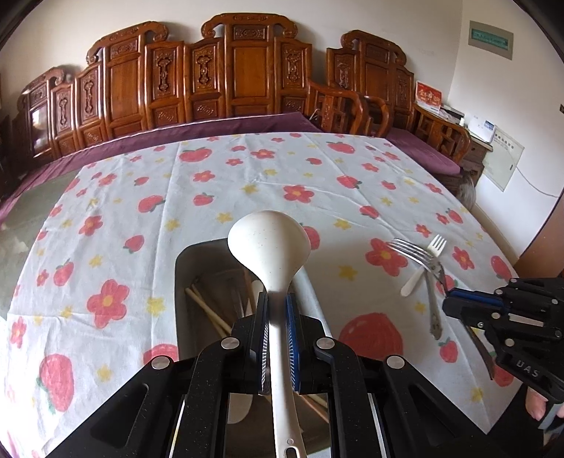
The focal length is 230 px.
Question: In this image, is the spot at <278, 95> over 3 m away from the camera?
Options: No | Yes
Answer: No

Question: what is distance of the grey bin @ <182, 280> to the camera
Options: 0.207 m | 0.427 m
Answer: 0.207 m

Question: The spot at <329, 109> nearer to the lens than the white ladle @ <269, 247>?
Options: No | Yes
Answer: No

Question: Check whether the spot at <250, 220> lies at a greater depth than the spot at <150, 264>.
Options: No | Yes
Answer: No

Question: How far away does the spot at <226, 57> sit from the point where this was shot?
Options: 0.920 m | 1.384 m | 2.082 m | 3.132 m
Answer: 0.920 m

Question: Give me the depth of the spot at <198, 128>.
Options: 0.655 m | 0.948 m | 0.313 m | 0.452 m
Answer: 0.948 m

